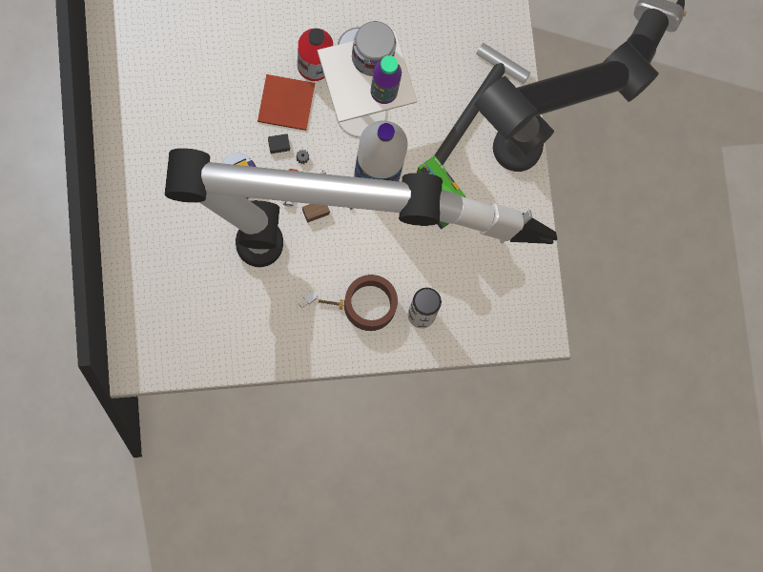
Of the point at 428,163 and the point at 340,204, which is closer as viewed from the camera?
the point at 340,204

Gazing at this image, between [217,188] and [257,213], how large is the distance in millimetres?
238

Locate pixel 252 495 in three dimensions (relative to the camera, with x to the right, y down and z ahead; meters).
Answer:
(-0.301, 0.487, 4.311)

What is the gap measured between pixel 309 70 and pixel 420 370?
0.614 m

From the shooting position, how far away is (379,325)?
3.476 metres

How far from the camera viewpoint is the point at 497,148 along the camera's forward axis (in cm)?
357.3

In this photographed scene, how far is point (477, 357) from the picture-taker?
3.520m

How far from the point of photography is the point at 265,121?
11.761 ft

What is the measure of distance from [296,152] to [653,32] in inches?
29.06

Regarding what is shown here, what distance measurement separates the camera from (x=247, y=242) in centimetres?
337.1

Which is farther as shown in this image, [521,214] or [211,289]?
[211,289]

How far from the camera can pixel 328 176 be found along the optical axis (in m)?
3.115

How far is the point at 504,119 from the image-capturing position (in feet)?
10.071

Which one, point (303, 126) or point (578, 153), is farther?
point (578, 153)

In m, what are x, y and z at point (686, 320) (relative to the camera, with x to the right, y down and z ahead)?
(0.734, 0.084, 4.460)

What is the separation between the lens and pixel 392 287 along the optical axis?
3.490m

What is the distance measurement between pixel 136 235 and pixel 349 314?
1.432 feet

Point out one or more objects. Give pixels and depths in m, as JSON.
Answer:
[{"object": "bottle", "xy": [311, 54], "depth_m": 3.492}]
